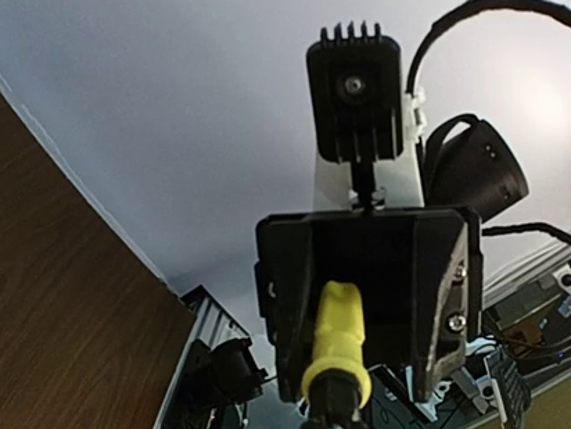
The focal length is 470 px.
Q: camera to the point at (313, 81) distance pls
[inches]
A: Its depth is about 6.9 in.
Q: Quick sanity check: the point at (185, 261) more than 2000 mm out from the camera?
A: no
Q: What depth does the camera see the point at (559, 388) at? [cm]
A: Around 237.7 cm.
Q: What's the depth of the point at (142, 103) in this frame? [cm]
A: It's about 72.5 cm away.
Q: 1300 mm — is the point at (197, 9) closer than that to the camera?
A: yes
